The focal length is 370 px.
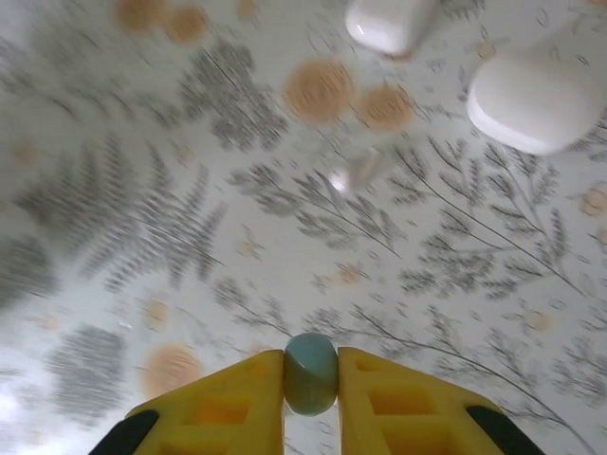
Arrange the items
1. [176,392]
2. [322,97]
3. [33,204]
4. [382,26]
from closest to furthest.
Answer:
[176,392]
[382,26]
[322,97]
[33,204]

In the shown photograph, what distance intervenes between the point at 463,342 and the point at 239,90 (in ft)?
0.646

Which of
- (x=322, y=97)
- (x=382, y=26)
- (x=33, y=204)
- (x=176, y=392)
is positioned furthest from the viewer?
(x=33, y=204)

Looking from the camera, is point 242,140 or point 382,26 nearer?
point 382,26

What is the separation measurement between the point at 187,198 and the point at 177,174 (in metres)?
0.017

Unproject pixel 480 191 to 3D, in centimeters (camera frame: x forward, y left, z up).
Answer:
(19.9, -9.4, 1.9)

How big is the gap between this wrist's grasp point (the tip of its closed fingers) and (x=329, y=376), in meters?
0.009

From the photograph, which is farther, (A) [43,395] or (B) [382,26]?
(A) [43,395]

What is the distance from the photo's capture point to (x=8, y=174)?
262mm

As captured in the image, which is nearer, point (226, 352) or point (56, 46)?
point (226, 352)

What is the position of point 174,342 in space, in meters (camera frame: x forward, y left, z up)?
(0.223, 0.079, -0.070)

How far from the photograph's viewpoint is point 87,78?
259 millimetres

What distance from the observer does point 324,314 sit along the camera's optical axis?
0.207m

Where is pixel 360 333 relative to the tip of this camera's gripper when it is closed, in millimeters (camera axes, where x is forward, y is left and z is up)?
(109, -29, -22)

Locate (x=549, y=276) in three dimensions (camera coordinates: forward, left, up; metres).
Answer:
(0.187, -0.124, -0.025)

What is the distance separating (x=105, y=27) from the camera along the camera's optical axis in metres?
0.261

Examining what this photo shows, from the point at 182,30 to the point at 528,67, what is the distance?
211 millimetres

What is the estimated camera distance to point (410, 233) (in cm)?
20.3

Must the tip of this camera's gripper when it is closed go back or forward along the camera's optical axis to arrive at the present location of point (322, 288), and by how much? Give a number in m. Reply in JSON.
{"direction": "forward", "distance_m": 0.116}

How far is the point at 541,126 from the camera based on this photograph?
0.173m

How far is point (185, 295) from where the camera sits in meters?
0.225

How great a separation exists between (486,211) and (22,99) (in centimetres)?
32.4

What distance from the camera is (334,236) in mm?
211

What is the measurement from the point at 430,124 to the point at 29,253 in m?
0.273

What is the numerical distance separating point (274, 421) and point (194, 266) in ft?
0.571

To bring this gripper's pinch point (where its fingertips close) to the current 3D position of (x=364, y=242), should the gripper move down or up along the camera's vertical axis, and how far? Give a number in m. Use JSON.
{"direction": "up", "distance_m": 0.027}

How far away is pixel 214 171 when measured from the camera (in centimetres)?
23.1
